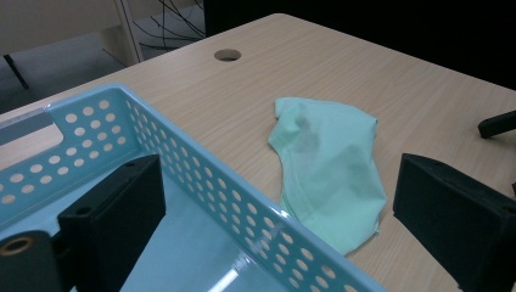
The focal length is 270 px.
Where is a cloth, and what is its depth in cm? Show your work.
Position in the image: (321, 138)
Opposite edges: (283, 179), (375, 168)
Apparent size = √((375 - 283)² + (179 - 168)²) = 93 px
Physical size ≈ 8.6 cm
Distance = focal length × physical size / apparent size = 270 × 8.6 / 93 = 25.0 cm
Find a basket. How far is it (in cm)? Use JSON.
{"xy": [230, 245], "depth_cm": 22.9}
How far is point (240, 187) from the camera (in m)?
0.177
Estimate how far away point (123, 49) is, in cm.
166.9
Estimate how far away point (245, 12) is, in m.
1.241
